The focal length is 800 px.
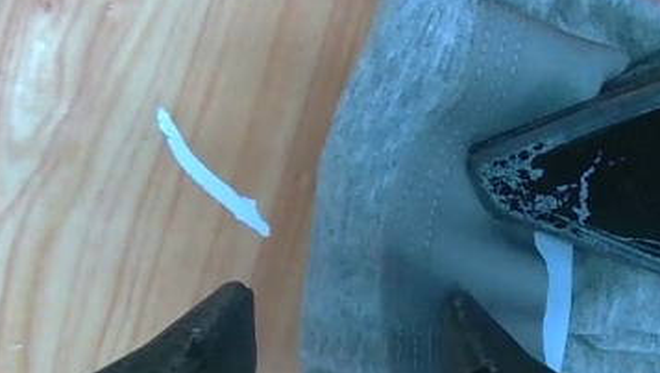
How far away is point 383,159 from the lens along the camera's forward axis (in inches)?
5.89

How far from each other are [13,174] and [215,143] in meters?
0.04

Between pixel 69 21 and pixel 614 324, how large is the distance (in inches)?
4.93

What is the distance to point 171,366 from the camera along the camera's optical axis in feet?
0.34

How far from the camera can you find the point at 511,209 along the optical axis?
14.4cm

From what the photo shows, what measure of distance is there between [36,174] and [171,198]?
2.6 cm

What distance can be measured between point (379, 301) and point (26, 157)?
7.4cm

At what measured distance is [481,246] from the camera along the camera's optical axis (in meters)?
0.15

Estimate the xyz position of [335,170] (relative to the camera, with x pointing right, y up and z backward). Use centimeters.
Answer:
(0.1, 0.3, -15.4)

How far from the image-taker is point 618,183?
0.433 feet

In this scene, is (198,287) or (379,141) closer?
(379,141)

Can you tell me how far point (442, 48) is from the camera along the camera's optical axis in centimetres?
14.3

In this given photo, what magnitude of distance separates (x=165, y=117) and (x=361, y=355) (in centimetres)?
6.1

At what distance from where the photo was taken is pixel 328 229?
15.6cm

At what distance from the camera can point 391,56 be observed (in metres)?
0.15

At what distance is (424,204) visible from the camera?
15.1 centimetres

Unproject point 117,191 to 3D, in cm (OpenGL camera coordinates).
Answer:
(-4.2, -0.1, -16.1)

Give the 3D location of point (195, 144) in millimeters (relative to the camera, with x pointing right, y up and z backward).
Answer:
(-27, 8, -161)

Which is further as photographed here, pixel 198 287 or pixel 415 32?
pixel 198 287

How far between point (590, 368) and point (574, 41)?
72 millimetres

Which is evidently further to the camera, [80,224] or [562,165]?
[80,224]
